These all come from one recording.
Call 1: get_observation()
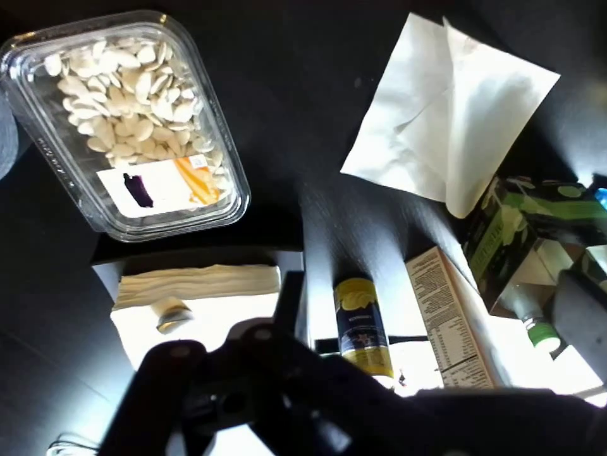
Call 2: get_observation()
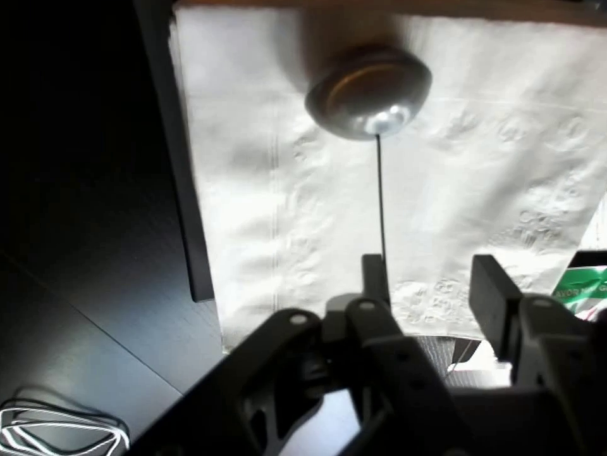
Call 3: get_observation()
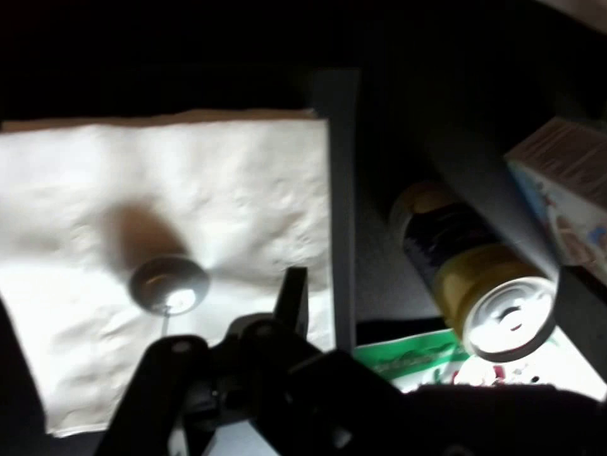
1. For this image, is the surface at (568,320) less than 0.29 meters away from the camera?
yes
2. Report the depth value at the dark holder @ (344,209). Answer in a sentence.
The depth is 0.303 meters.
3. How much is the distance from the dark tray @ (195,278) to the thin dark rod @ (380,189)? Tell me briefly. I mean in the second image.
Best guess: 0.138 meters.
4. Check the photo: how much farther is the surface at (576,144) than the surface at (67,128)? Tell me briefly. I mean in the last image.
Roughly 0.070 meters.
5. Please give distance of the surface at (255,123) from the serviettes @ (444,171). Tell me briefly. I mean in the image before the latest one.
approx 0.075 meters
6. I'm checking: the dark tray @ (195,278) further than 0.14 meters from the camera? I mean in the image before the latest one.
yes
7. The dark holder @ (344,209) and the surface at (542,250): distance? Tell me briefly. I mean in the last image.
roughly 0.196 meters
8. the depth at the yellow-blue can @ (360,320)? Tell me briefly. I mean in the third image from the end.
0.520 meters.
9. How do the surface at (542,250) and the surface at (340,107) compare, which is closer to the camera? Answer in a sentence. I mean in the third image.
The surface at (340,107) is closer.
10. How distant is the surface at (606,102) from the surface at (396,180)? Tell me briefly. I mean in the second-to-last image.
0.080 meters or so.
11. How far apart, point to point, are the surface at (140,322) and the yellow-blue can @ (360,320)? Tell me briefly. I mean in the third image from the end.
Just about 0.229 meters.
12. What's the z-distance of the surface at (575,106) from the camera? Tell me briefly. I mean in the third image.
Approximately 0.330 meters.
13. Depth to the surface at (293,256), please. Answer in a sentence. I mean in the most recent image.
That's 0.252 meters.
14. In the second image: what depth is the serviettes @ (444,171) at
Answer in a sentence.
It's about 0.178 meters away.
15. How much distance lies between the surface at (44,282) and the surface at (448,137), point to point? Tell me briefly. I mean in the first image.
Estimated: 0.475 meters.
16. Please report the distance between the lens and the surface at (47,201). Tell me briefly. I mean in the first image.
0.493 meters.
